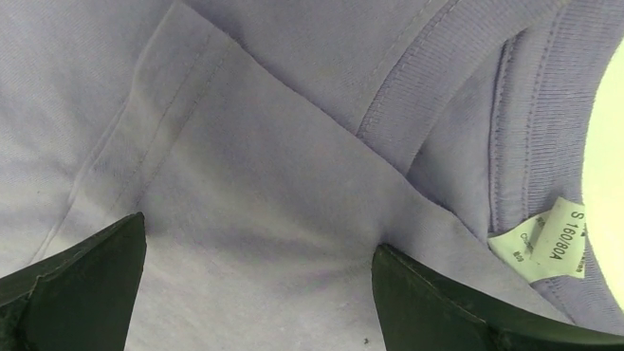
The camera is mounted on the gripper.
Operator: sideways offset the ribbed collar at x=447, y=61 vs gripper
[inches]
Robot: Should be 2.2 inches right.
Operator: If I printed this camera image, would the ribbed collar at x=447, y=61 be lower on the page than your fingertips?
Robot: No.
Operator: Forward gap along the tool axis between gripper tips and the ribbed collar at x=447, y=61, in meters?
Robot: About 0.024 meters, forward only.
